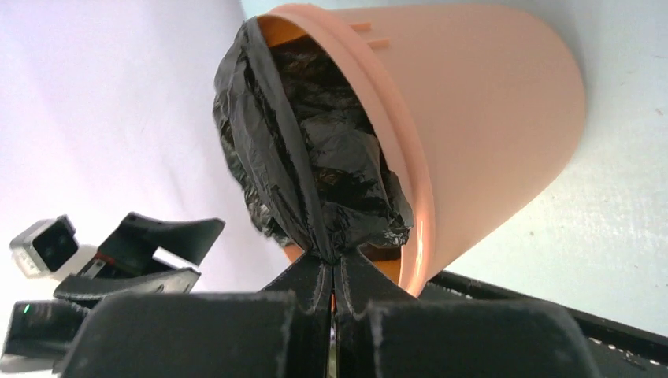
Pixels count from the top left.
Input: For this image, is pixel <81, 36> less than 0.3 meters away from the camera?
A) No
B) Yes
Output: A)
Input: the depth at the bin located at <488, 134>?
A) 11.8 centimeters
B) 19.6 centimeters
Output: B)
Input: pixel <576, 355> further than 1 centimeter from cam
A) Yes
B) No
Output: A)
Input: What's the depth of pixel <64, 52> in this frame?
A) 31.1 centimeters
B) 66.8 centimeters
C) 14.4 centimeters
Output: B)
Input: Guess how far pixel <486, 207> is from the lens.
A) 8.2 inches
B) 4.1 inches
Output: A)
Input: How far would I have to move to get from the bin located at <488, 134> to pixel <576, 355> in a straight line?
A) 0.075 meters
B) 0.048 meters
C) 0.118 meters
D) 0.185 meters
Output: D)
